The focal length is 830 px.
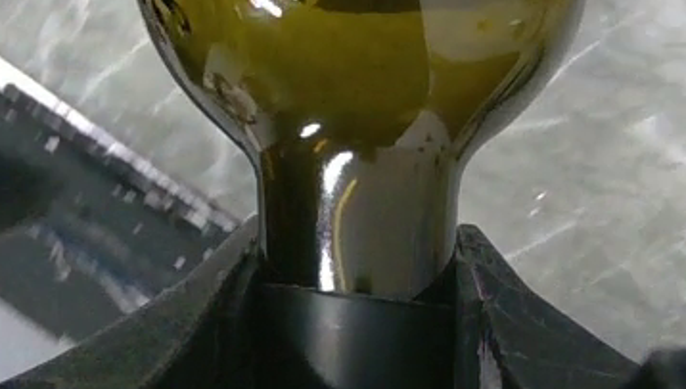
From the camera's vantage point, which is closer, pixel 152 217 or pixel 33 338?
pixel 152 217

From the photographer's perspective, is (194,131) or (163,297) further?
(194,131)

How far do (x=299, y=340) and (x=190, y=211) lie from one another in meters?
0.262

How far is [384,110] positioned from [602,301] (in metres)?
0.232

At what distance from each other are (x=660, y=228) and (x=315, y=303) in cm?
21.9

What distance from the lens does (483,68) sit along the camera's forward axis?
0.367ft

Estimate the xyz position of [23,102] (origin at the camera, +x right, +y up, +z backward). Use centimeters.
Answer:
(-14.2, 4.2, -37.8)

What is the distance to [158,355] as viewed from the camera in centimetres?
8.6

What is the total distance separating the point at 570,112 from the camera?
0.958 ft

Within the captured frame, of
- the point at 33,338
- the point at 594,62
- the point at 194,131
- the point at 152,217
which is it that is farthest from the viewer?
the point at 33,338

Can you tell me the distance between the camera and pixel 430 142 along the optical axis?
0.116 m

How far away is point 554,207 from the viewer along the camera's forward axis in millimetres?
308

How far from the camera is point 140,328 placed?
95 millimetres

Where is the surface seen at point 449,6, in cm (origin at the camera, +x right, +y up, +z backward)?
(1.4, 2.4, -10.6)

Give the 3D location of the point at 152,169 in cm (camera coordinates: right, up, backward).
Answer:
(-8.2, 1.1, -36.8)

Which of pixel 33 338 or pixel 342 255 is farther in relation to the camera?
pixel 33 338

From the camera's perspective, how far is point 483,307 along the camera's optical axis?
3.87 inches

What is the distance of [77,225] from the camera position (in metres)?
0.391

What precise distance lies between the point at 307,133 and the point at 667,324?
0.794 ft

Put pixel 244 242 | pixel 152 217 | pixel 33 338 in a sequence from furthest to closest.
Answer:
pixel 33 338, pixel 152 217, pixel 244 242

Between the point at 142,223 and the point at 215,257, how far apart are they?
266mm

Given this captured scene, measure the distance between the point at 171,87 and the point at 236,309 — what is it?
9.89 inches

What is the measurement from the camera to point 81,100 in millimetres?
367
